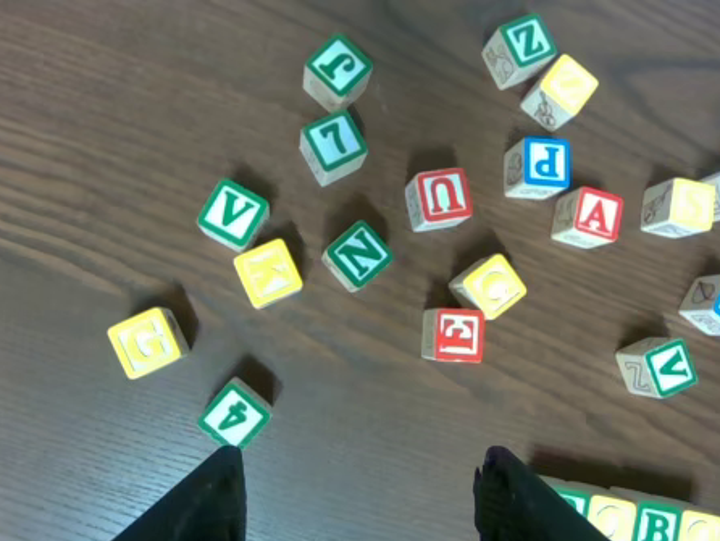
For the yellow cube at (268, 275), the width is 30 mm.
Side to side, the width of the pale yellow-faced cube at (488, 288) is about 35 mm.
